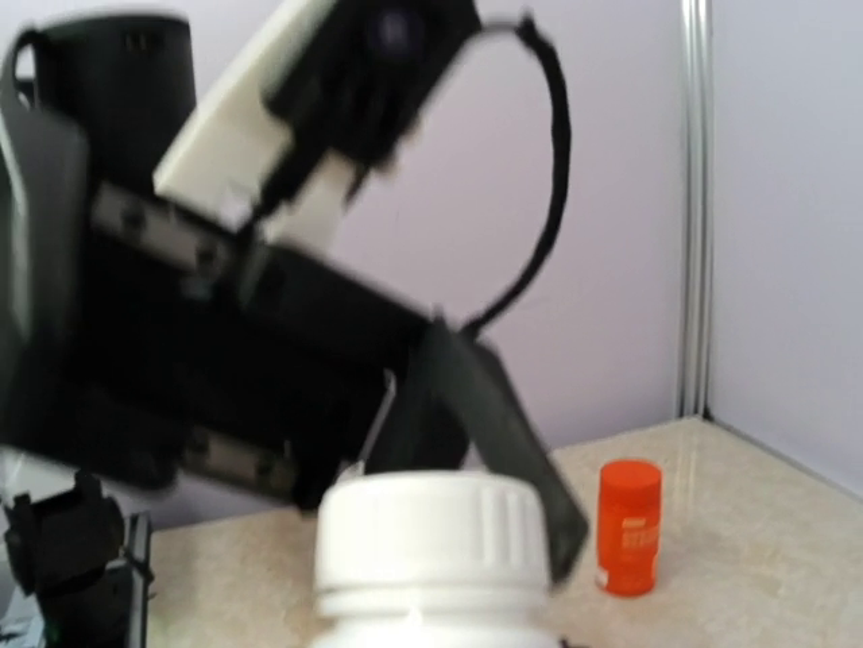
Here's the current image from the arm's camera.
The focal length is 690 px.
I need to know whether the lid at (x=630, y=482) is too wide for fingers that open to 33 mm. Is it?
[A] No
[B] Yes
B

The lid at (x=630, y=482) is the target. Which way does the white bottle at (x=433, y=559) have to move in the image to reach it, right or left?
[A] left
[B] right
B

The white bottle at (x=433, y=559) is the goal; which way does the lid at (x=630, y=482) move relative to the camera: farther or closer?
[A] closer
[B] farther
A

